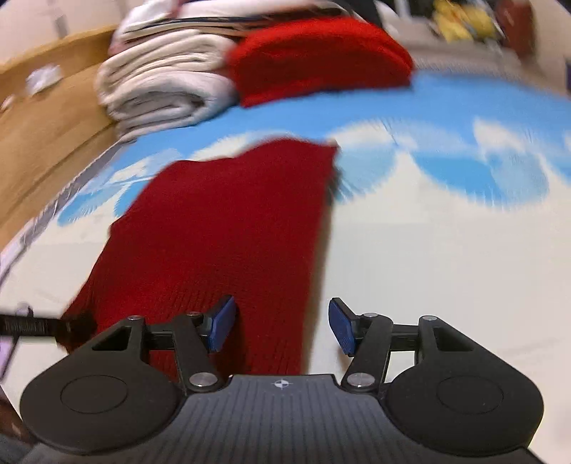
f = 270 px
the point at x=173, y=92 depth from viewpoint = 76.7 cm
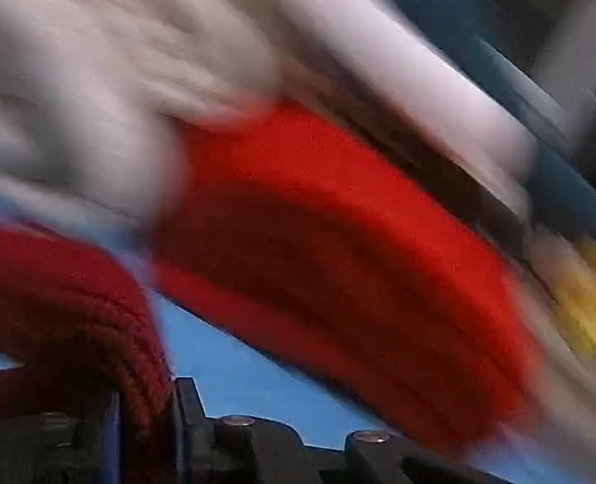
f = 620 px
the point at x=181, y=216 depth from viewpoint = 68.3 cm
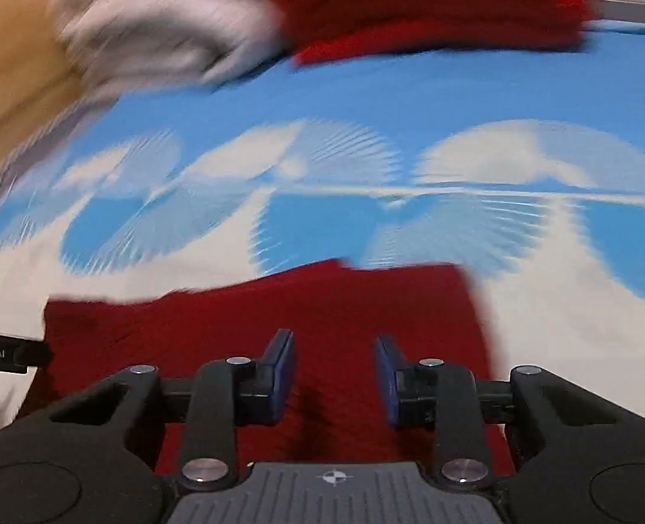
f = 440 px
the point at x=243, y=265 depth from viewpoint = 39.6 cm
